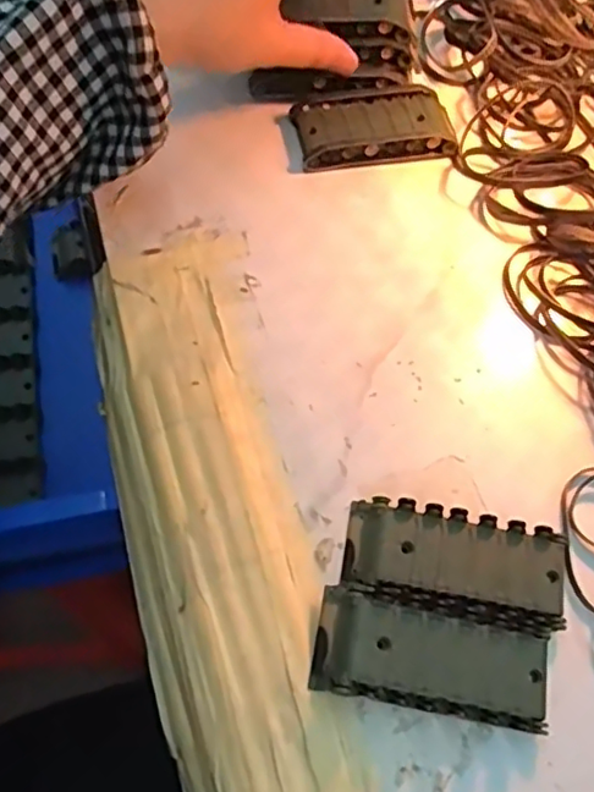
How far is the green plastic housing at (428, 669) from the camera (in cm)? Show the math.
Edge pixels: (315, 636), (546, 681)
Actual size ≈ 9.8 cm
Apparent size = √((546 - 315)² + (681 - 636)²) = 235 px
Focal length ≈ 700 px
Distance from the camera = focal length × actual size / apparent size = 700 × 9.8 / 235 = 29.2 cm
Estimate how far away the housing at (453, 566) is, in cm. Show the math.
Edge pixels: (346, 539), (564, 585)
Actual size ≈ 9.8 cm
Apparent size = √((564 - 346)² + (585 - 539)²) = 223 px
Distance from the camera = focal length × actual size / apparent size = 700 × 9.8 / 223 = 30.8 cm
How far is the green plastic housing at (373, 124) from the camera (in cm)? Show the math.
Edge pixels: (297, 138), (449, 120)
Actual size ≈ 9.1 cm
Apparent size = √((449 - 297)² + (138 - 120)²) = 153 px
Distance from the camera = focal length × actual size / apparent size = 700 × 9.1 / 153 = 41.6 cm
